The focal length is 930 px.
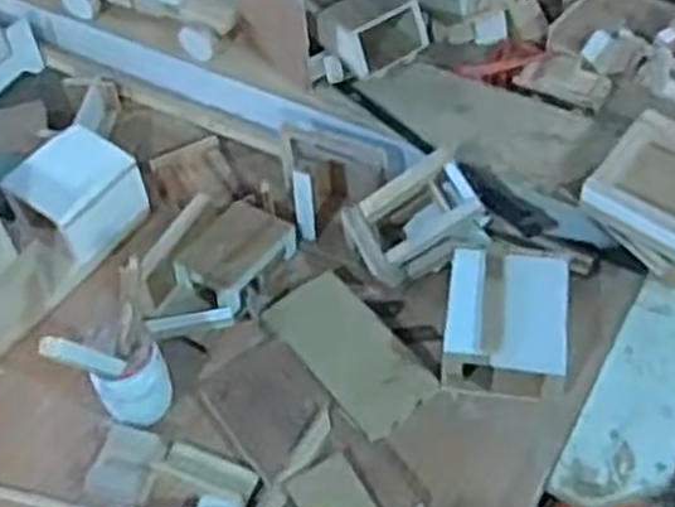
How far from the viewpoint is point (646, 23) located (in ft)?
3.78

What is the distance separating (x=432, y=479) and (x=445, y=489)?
14 mm

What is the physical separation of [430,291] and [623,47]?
38.6cm

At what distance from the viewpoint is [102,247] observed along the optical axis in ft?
3.16

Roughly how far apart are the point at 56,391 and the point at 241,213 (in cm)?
24.6

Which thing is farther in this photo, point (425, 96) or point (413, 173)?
point (425, 96)

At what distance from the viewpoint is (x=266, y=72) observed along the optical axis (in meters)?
1.06

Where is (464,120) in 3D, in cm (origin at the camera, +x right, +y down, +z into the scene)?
(13.5, -14.4, 99.0)

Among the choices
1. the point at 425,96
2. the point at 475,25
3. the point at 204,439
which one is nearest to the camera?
the point at 204,439

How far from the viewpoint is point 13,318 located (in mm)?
900

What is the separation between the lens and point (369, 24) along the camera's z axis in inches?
37.37

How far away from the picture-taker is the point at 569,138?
0.95 m

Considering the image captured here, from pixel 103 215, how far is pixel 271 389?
0.26m

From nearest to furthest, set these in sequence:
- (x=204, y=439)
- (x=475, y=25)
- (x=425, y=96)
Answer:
(x=204, y=439)
(x=425, y=96)
(x=475, y=25)

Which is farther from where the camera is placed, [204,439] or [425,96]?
[425,96]

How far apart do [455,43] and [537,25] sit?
0.371 feet

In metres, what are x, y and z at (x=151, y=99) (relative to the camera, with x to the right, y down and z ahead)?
(-0.227, -0.190, 1.126)

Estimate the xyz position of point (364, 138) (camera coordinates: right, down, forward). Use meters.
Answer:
(0.029, -0.125, 0.996)

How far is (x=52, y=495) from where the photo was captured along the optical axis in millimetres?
841

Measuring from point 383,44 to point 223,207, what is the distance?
247 millimetres

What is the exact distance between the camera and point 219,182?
104.5 centimetres

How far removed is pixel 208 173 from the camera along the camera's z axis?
3.460 ft
